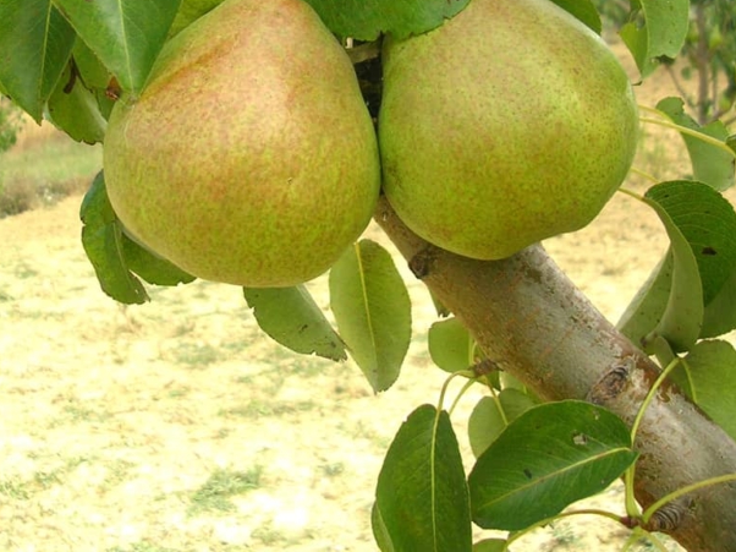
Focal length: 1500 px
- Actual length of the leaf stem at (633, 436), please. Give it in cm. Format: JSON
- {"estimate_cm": 5.7}
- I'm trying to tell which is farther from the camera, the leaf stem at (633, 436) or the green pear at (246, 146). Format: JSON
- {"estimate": "leaf stem"}
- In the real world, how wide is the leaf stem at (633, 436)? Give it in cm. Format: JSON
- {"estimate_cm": 0.2}
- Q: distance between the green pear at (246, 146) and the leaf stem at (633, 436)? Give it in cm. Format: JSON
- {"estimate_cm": 17.8}
